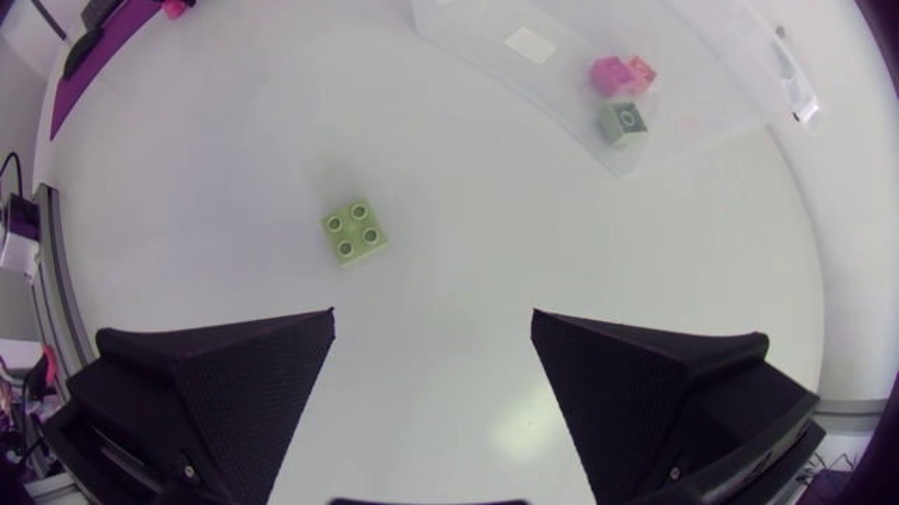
Q1. If you cut out the small pink brick at (613, 76) and the lime green brick at (354, 232) and pasted them in a row keeping their left-to-right order, which would be leftmost, the small pink brick at (613, 76) or the lime green brick at (354, 232)?
A1. the lime green brick

Q2. Which direction, as seen by the camera, would carry the lime green brick at (354, 232) toward the small pink brick at (613, 76) rather than away from it: right or left?
A2. right

